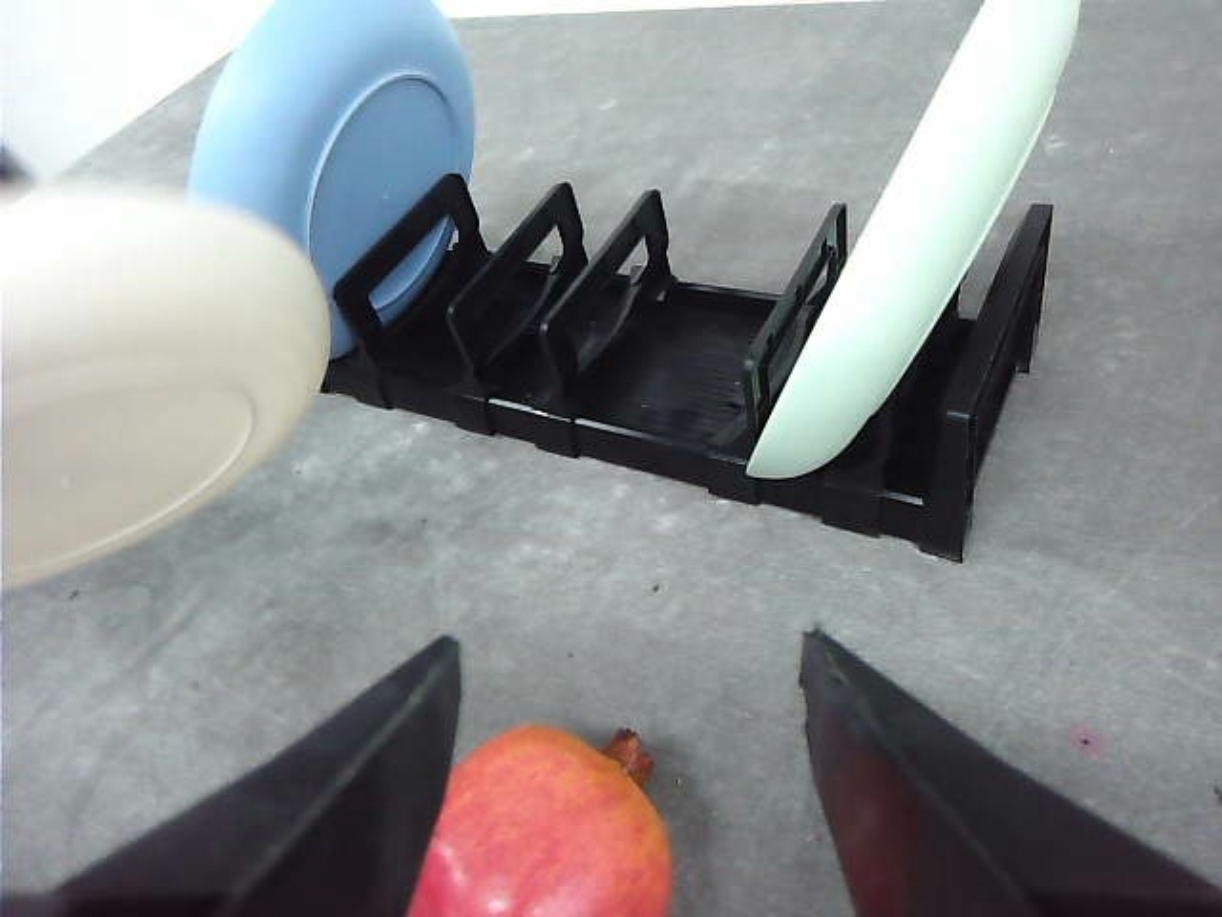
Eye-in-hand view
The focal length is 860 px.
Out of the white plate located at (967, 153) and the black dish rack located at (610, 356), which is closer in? The white plate is nearer.
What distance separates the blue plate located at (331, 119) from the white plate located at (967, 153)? About 27.4 cm apart.
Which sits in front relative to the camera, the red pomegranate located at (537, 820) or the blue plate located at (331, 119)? The red pomegranate, I think.
